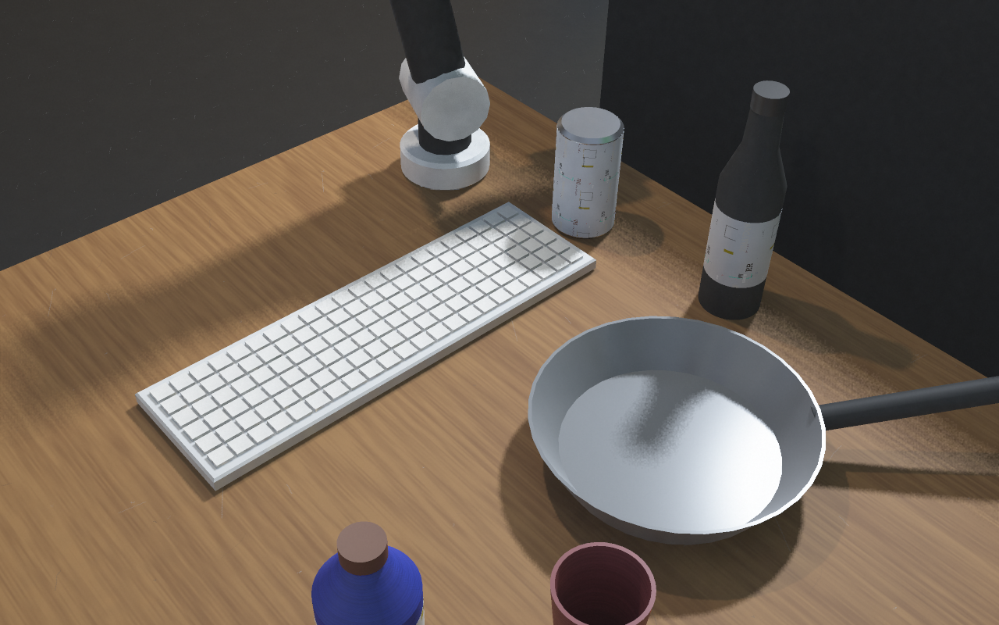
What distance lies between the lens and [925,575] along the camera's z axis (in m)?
0.835

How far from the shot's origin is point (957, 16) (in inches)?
45.15

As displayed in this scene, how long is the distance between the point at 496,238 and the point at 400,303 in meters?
0.135

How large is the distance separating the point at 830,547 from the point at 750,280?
269 mm

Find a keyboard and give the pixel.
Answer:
(357, 342)

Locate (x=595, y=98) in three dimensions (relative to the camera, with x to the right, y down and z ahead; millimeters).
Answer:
(220, -493, 2536)

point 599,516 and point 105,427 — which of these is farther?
point 105,427

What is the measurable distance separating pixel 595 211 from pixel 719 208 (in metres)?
0.162

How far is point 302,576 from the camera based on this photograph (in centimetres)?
82.6

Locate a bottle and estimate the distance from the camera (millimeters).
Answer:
(747, 211), 967 millimeters

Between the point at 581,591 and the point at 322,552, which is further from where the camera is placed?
the point at 322,552

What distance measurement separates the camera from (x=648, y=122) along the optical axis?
1.570 metres

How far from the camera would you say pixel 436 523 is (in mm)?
865

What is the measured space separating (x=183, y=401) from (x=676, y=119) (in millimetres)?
854

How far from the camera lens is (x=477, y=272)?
1071 millimetres

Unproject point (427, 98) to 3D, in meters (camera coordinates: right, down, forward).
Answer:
(-0.074, -0.218, 1.122)

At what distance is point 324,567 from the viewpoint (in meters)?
0.690

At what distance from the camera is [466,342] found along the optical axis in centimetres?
101.5

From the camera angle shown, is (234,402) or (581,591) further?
(234,402)
